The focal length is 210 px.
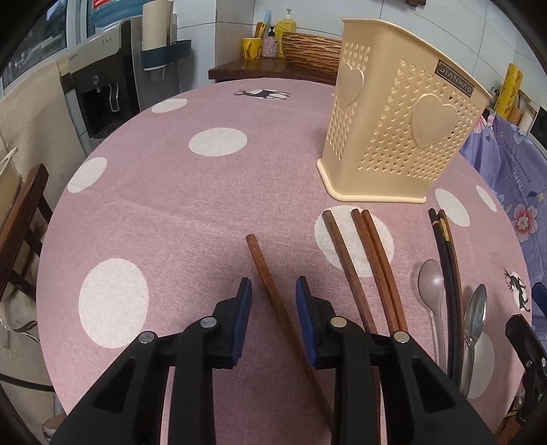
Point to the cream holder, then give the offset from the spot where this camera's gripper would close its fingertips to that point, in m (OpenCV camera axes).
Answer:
(393, 137), offset (0.091, -0.104, -0.002)

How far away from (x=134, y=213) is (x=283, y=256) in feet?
0.439

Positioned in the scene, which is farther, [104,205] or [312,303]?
[104,205]

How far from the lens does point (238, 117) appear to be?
26.9cm

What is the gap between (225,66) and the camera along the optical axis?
545 millimetres

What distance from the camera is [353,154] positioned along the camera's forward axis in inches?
5.72

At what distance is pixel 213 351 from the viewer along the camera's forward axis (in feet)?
0.212

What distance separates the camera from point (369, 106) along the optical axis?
0.360ft

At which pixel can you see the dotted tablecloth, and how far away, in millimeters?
[191, 219], 156 millimeters

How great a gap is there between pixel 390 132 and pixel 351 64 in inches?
2.30

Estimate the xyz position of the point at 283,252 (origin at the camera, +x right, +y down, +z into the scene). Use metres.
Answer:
(0.007, 0.016, 0.146)

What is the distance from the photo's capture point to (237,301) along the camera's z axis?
95mm

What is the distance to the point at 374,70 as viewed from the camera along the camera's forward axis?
89 millimetres

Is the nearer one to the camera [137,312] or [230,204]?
[137,312]

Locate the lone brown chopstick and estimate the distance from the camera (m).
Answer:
(274, 298), 0.124 m

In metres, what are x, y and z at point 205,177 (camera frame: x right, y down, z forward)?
(-0.064, -0.048, 0.186)

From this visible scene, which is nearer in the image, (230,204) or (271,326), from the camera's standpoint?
(271,326)

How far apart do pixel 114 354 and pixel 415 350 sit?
163 millimetres

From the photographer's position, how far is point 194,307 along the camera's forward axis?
0.117 metres

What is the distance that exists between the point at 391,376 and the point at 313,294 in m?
0.079
